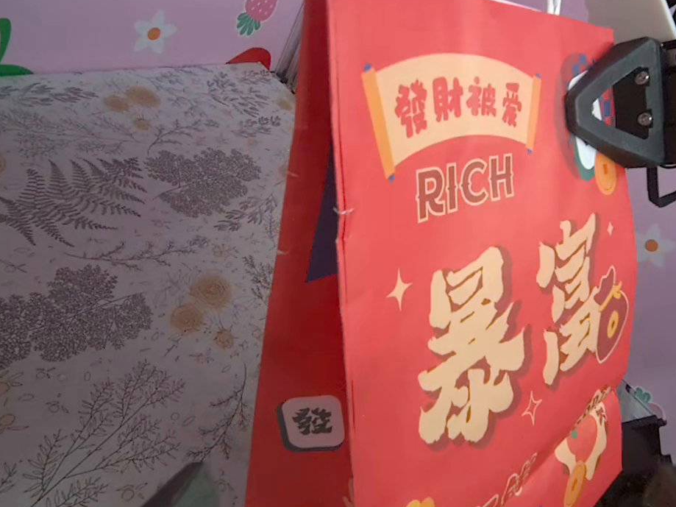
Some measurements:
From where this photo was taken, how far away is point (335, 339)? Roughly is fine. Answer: 15 cm
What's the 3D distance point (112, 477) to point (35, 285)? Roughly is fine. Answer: 17 cm
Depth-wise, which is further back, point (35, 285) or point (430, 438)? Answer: point (35, 285)
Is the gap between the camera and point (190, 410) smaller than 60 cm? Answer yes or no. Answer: yes
